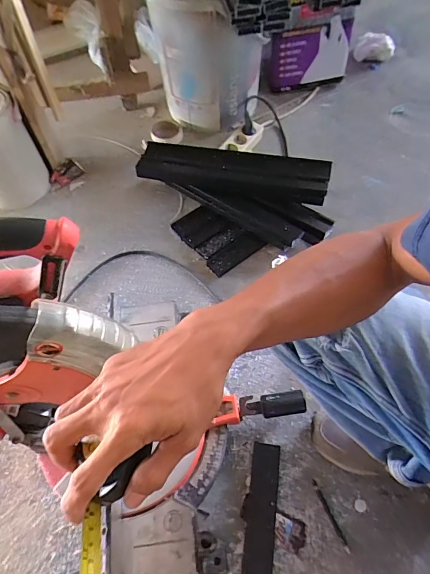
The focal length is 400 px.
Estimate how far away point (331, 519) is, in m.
0.64
